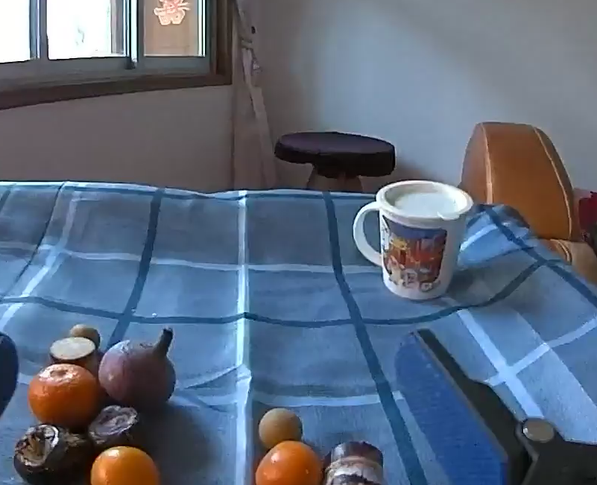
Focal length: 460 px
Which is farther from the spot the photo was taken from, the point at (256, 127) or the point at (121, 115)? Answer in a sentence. My answer is the point at (256, 127).
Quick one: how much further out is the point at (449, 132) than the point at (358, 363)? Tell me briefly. 2.07m.
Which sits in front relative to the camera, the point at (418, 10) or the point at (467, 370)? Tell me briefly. The point at (467, 370).
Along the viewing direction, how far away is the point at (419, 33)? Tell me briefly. Looks like 2.30m.
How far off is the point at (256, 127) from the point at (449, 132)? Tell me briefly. About 1.12m apart.
